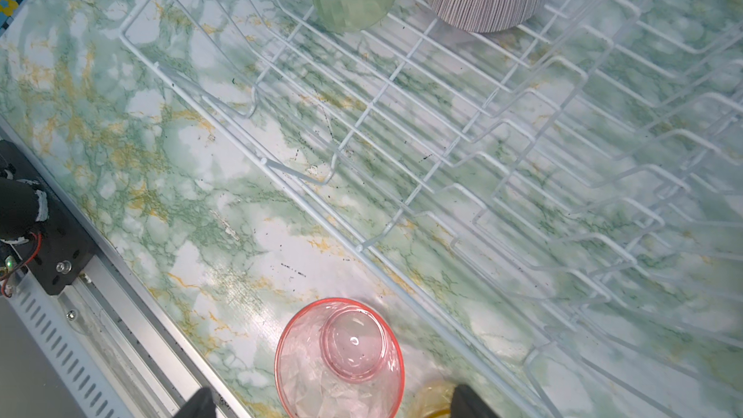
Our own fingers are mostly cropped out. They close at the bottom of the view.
Along where the gripper points, the separation between its tips and the pink tumbler located at (343, 363) is 14.1 cm.
To center on the pink tumbler located at (343, 363), the arm must translate right.
